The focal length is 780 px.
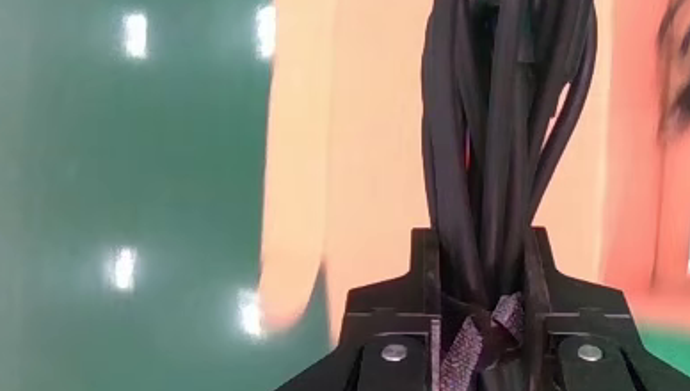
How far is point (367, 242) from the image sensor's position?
452mm

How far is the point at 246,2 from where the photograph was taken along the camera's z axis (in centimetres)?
58.3

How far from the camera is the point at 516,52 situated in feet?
0.48

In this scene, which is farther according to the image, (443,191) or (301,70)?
(301,70)

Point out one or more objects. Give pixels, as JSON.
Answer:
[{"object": "bundled black data cable", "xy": [504, 71]}]

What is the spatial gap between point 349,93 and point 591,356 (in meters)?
0.36

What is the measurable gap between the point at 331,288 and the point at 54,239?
46.5 centimetres

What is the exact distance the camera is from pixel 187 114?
645 mm

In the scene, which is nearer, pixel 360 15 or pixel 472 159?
pixel 472 159

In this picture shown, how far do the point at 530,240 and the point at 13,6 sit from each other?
0.86 meters

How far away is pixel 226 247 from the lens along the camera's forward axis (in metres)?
0.61

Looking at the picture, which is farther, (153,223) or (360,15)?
(153,223)

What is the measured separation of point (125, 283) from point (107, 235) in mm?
51

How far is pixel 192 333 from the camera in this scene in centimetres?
65.2

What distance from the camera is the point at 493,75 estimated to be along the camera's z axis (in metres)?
0.15

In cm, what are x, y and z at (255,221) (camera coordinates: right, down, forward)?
(-6.5, 2.0, 58.4)

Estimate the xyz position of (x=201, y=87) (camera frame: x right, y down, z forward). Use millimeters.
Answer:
(-109, -83, 627)

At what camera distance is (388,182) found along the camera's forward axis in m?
0.44
